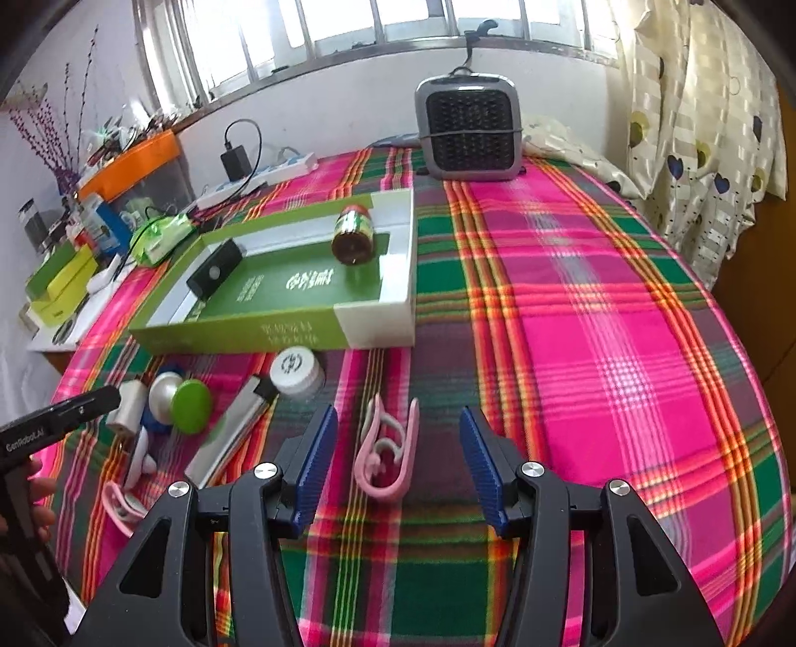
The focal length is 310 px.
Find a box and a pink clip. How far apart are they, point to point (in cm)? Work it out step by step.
Box: pixel (288, 293), depth: about 22.3 cm
Pink clip: pixel (368, 466), depth: about 11.4 cm
Gap across the image: about 10.9 cm
Depth gap = 22.3 - 11.4 = 10.9 cm
Total distance = sqrt(gap across the image^2 + depth gap^2) = sqrt(10.9^2 + 10.9^2) = 15.4 cm
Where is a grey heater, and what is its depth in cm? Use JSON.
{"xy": [468, 115], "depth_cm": 25.6}
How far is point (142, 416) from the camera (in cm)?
14.9
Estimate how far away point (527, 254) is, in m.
0.210
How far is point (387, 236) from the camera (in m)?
0.252
